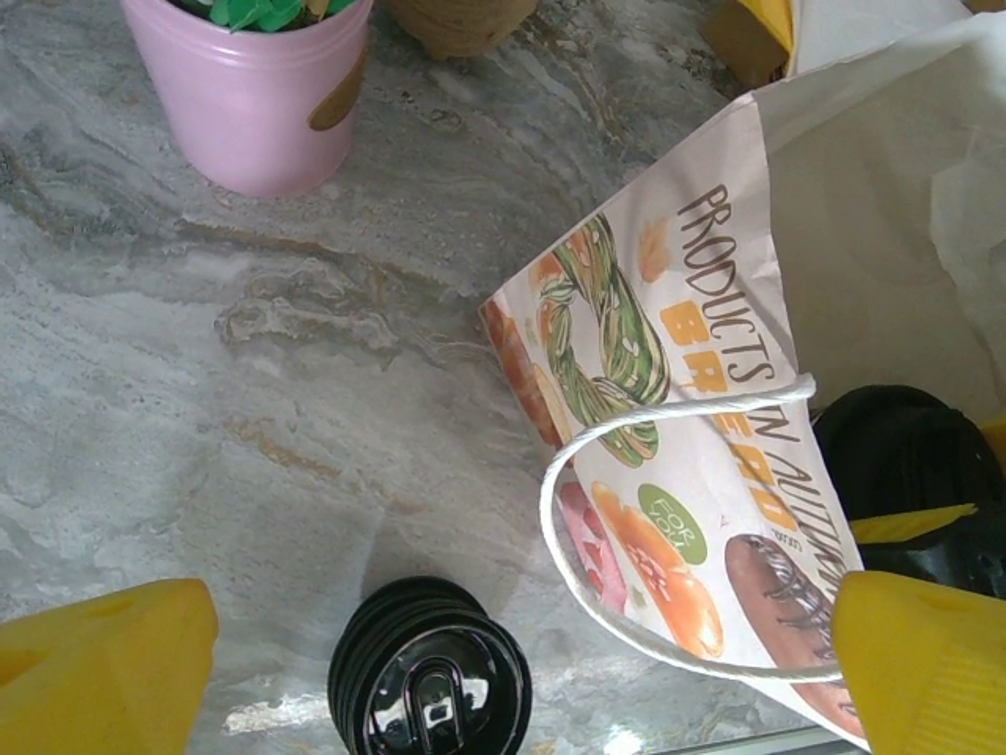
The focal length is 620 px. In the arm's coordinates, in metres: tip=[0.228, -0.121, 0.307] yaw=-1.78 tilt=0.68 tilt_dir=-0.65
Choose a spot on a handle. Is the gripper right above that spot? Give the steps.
Handle: at (802, 389)
Going straight down, the gripper lands at: (360, 509)
Offset right in the image ≈ 0.076 m
Offset up in the image ≈ 0.040 m
Image right, in the arm's axes = (cos(yaw), sin(yaw)) = (cos(-1.78), sin(-1.78)) = (-0.208, -0.978)
Image up, in the arm's axes = (-sin(yaw), cos(yaw)) = (0.978, -0.208)
Move = offset right * image right + offset up * image up = 0.076 * (-0.208, -0.978) + 0.040 * (0.978, -0.208) = (0.023, -0.083) m
New position = tip + move = (0.228, -0.121) + (0.023, -0.083) = (0.251, -0.204) m
Distance to move = sqrt(0.023^2 + (-0.083)^2) = 0.086 m
Lined up (within 0.02 m)? 0.086 >= 0.02, so no
